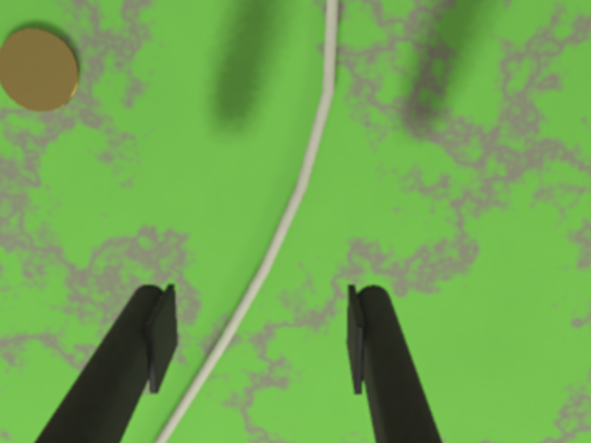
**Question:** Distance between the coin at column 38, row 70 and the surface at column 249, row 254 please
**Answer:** 3.4 inches.

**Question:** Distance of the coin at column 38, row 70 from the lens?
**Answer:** 7.4 inches.

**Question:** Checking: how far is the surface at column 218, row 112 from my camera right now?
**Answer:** 7.6 inches.

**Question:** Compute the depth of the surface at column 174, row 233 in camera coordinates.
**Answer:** 8.1 inches.

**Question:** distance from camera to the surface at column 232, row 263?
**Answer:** 8.2 inches.

